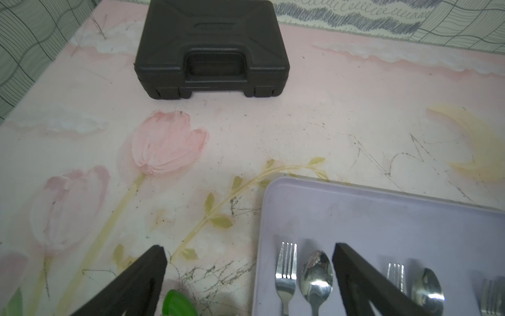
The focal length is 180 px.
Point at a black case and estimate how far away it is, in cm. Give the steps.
Location: (212, 46)
Edges: (137, 49), (285, 49)
Apparent size = 285 - 137 = 148 px
Actual size ≈ 22.8 cm
Depth = focal length × actual size / apparent size = 180 × 22.8 / 148 = 27.7 cm
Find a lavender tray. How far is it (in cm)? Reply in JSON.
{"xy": [382, 219], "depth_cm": 24.3}
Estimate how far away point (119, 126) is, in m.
0.281
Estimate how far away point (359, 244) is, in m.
0.227
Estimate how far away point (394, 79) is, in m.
0.376
